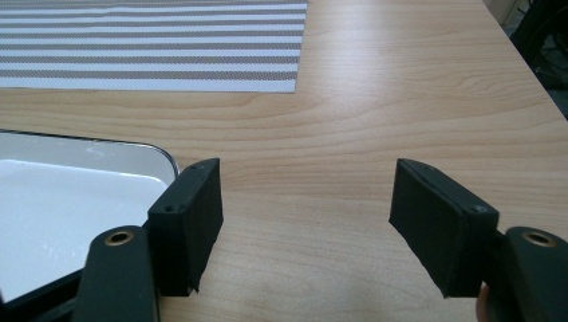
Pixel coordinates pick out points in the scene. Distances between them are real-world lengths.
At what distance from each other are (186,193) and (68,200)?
0.412ft

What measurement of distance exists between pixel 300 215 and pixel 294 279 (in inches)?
1.29

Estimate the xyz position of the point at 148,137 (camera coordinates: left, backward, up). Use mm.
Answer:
(92, -196, 16)

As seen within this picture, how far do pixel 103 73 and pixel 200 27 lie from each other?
0.333ft

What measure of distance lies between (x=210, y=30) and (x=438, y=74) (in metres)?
0.211

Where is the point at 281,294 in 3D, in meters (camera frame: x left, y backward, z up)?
(0.001, -0.127, -0.059)

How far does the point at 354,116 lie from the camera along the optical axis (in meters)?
0.195

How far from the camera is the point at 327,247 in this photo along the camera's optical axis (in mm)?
139

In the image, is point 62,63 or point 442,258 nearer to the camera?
point 442,258

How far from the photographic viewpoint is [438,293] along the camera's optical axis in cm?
12.3

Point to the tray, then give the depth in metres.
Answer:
[60,201], 0.159 metres

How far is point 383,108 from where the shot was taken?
19.8 cm

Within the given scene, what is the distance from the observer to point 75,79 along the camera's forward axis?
24.8 cm

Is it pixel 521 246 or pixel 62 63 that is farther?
pixel 62 63

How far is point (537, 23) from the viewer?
110.7 centimetres

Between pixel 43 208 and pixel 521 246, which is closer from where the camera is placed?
pixel 521 246

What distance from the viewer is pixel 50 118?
21.7cm

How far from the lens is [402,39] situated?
25.2cm
